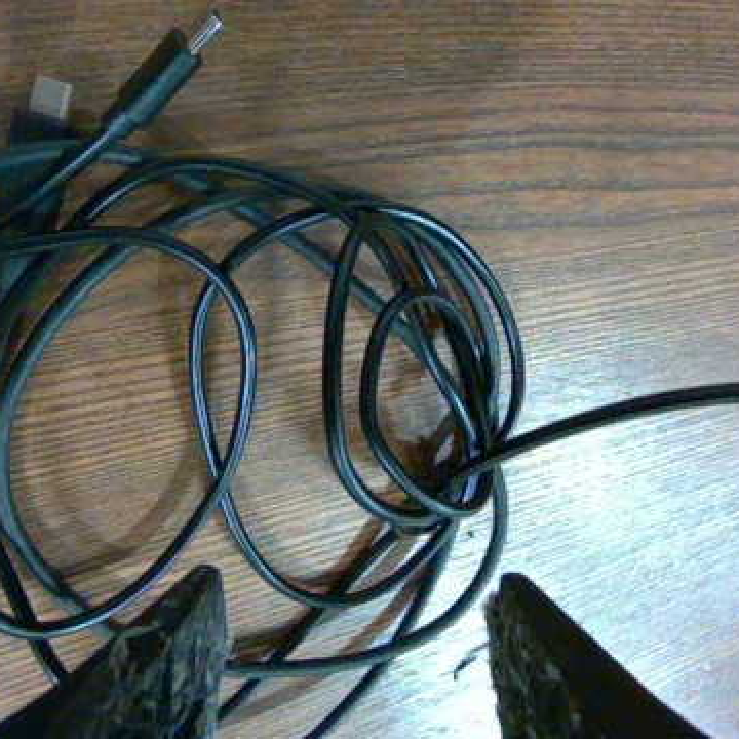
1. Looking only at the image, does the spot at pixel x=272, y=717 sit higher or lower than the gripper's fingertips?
The spot at pixel x=272, y=717 is lower in the image.
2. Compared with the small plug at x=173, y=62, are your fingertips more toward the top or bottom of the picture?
The fingertips are nearer the bottom of the picture than the small plug at x=173, y=62.
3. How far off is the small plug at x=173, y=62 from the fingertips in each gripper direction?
38 mm left, 69 mm up and 71 mm forward in the hand's frame.
